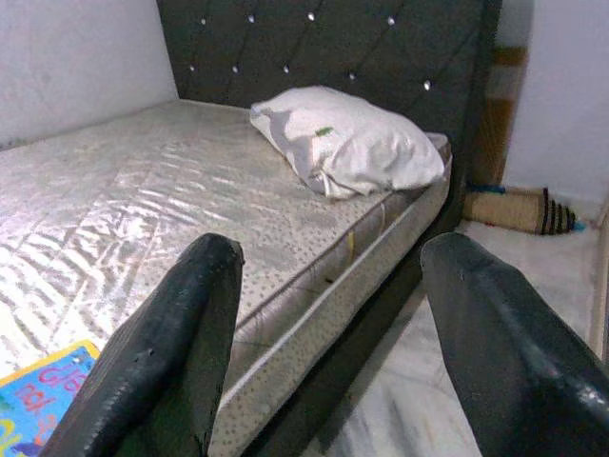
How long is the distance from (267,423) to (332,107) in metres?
0.700

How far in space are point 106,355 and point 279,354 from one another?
566 millimetres

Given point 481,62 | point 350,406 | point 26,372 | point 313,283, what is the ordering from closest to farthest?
1. point 26,372
2. point 313,283
3. point 350,406
4. point 481,62

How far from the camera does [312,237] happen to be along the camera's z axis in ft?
2.453

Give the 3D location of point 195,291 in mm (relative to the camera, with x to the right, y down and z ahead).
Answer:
(-20, 12, 71)

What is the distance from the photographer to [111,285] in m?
0.638

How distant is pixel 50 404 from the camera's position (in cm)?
44.6

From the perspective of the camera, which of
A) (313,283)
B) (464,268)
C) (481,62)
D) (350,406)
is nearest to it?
(464,268)

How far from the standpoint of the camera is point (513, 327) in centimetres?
6.4

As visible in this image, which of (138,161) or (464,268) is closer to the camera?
(464,268)

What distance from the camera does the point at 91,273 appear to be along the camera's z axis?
66.4 cm

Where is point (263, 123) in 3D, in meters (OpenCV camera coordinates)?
(-0.124, -0.312, 1.167)

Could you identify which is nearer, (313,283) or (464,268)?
(464,268)

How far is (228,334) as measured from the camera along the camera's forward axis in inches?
3.59

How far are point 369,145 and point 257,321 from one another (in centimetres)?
48.8

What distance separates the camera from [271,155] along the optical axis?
3.640 ft

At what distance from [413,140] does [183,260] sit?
0.880 meters

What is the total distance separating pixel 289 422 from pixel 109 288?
1.276 feet

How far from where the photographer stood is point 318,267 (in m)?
0.691

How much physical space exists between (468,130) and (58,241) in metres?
1.111

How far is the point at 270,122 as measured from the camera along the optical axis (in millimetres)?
1119

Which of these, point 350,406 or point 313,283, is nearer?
point 313,283

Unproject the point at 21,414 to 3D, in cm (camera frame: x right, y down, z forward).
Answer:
(-31.6, 21.0, 43.5)
